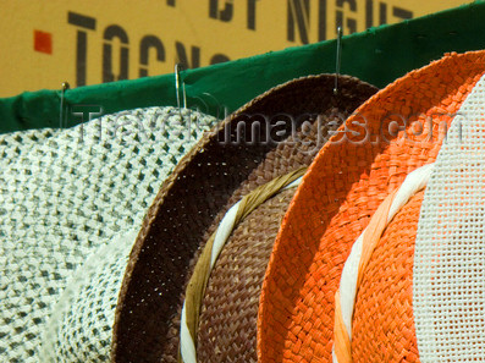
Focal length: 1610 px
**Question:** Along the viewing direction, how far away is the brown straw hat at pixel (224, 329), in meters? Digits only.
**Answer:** 0.995

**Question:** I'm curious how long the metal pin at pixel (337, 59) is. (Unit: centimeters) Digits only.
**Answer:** 4.9

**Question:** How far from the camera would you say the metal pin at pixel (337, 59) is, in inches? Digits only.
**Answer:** 44.1

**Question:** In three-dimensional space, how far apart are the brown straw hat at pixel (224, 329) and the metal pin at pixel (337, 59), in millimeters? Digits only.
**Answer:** 232

